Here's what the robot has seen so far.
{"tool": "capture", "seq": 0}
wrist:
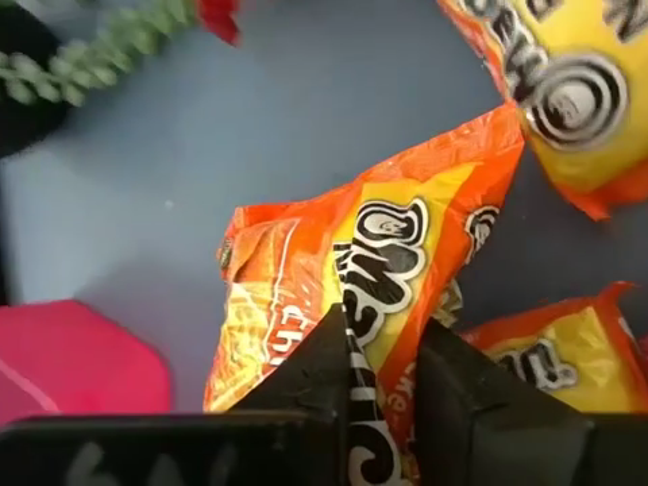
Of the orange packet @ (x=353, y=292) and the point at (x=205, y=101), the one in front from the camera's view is the orange packet @ (x=353, y=292).
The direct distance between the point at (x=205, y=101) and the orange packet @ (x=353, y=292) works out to 6 in.
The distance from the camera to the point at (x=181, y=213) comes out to 9 in.
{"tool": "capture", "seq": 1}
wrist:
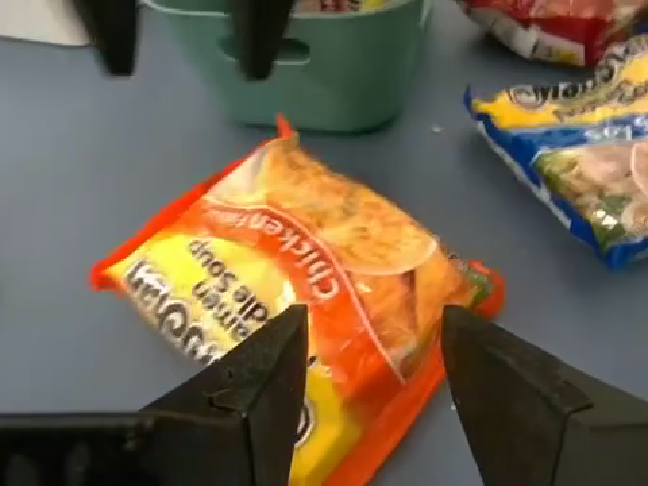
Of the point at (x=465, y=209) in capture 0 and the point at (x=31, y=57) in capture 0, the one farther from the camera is the point at (x=31, y=57) in capture 0.
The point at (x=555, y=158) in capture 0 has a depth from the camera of 4 in.
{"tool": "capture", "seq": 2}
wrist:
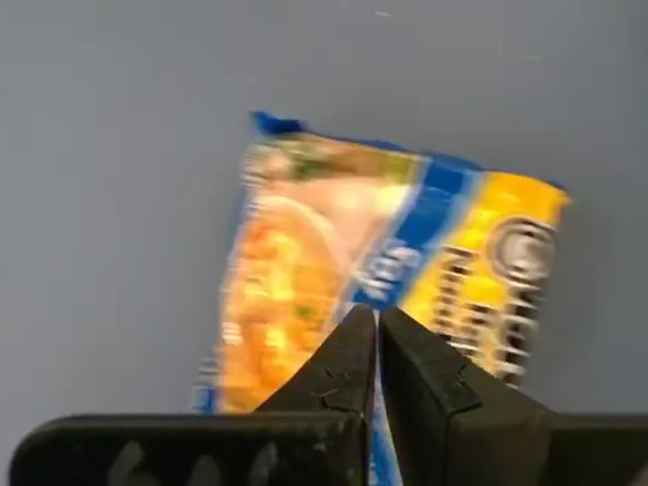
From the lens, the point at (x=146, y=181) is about 7 in away.
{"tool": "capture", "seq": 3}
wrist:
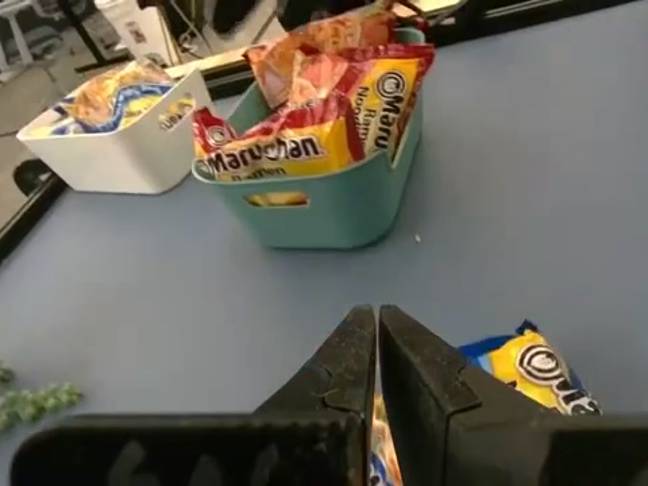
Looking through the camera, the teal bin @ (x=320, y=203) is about 11 in away.
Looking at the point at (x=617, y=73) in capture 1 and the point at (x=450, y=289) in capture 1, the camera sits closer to the point at (x=450, y=289) in capture 1.
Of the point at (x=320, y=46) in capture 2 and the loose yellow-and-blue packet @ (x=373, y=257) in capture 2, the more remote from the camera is the point at (x=320, y=46) in capture 2.
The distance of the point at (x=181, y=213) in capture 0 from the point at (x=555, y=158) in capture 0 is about 7 in.
